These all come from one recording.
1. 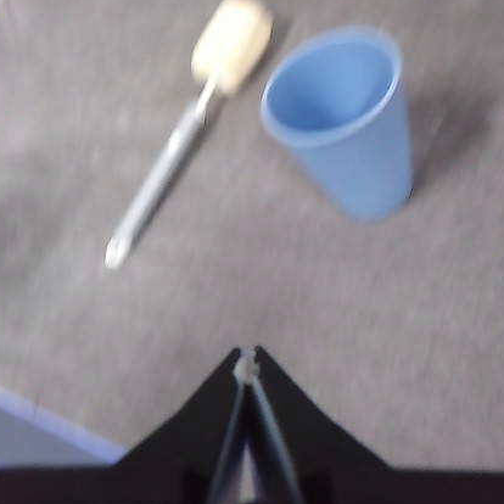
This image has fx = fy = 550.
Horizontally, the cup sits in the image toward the right.
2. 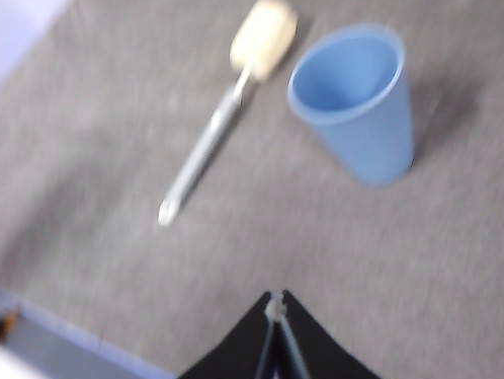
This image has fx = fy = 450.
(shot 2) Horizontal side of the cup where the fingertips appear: left
